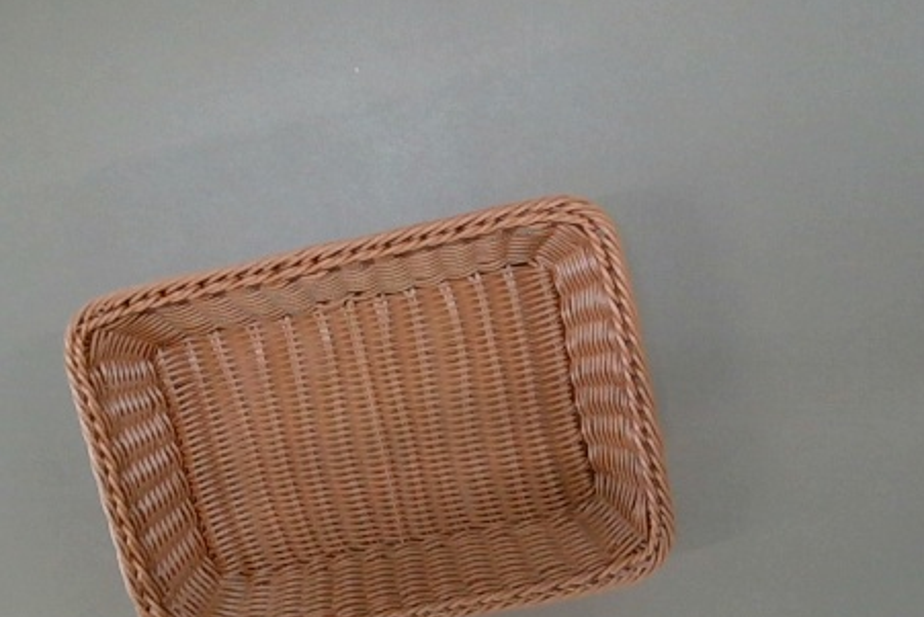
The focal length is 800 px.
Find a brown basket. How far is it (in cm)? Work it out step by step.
Pixel: (394, 429)
Endpoints: (103, 494), (646, 378)
Apparent span = sqrt((646 - 103)^2 + (494 - 378)^2) = 555 px
True span: about 33.9 cm
Distance = focal length * true span / apparent span = 800 * 33.9 / 555 = 48.9 cm
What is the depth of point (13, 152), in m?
0.531
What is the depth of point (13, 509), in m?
0.563
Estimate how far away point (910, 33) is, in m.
0.506
